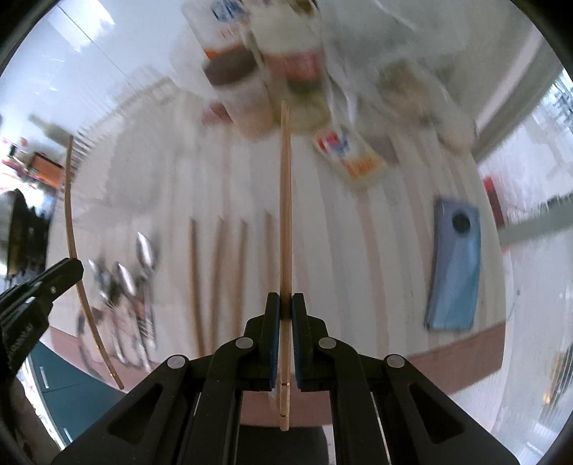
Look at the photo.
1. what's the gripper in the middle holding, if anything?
a thin wooden stick, like a chopstick
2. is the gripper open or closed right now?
closed or nearly closed
3. How far does the blue phone @ [452, 268] lie from the point of view of this shot? Answer in a sentence.
The blue phone @ [452, 268] sits 20.7 cm from the camera.
4. Judging from the image, how far is the surface at [466, 278] from the blue phone @ [452, 268]? Answer in a sentence.
The 3D distance between the surface at [466, 278] and the blue phone @ [452, 268] comes to 2.7 cm.
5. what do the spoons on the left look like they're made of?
shiny metal
